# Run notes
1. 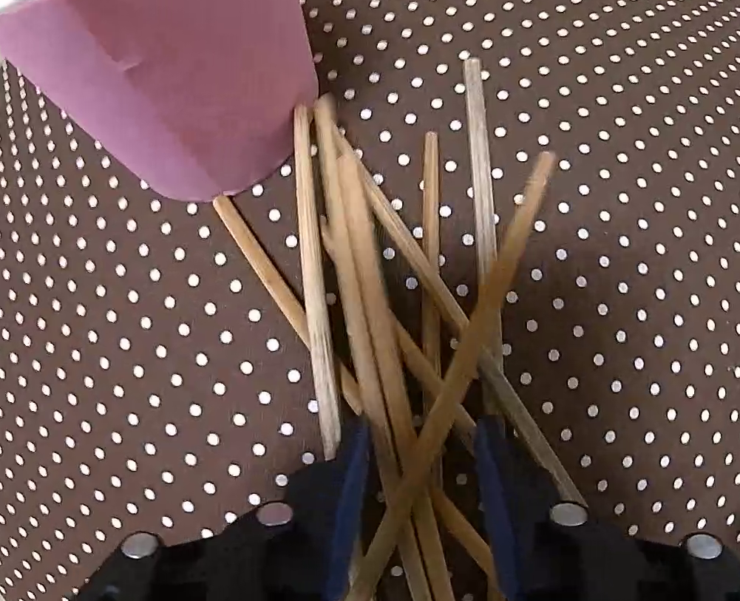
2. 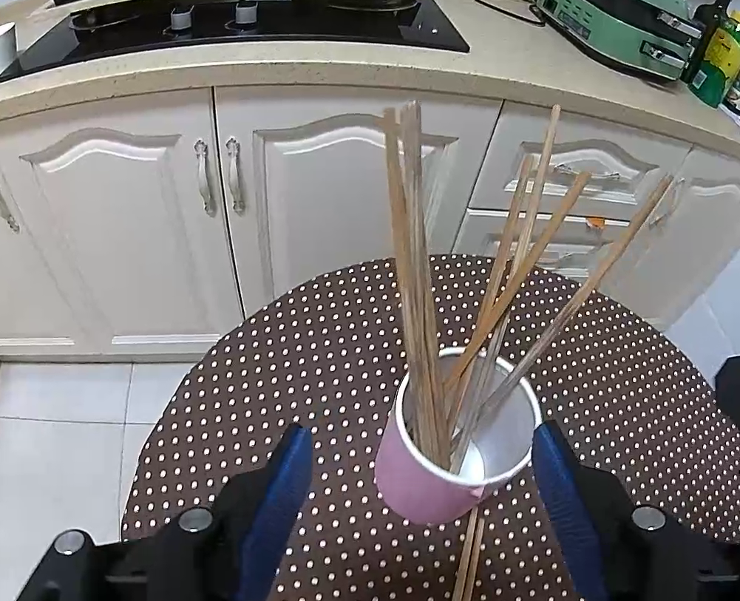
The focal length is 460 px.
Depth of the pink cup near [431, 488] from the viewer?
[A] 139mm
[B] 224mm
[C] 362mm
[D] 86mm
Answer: [B] 224mm
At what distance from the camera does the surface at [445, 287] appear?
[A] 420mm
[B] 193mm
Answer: [A] 420mm
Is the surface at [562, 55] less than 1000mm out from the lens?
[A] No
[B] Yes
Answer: [B] Yes
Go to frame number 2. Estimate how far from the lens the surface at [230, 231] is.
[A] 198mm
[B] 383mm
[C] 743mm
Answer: [C] 743mm
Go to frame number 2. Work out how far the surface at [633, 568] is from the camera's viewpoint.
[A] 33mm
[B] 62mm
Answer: [B] 62mm
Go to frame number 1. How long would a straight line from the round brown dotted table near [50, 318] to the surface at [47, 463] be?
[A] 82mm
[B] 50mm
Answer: [B] 50mm
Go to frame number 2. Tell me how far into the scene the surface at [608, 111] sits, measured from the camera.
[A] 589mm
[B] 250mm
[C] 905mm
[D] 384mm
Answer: [A] 589mm
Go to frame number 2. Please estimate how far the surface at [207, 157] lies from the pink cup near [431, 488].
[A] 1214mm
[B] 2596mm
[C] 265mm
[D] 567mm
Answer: [D] 567mm
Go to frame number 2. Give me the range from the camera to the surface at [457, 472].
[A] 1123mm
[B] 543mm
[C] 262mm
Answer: [C] 262mm
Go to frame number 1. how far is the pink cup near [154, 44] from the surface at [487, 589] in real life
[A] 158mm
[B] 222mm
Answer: [A] 158mm
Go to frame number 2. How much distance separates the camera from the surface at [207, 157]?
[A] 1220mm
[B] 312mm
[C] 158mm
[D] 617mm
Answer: [D] 617mm
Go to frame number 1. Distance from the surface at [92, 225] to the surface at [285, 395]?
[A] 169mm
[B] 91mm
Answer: [B] 91mm
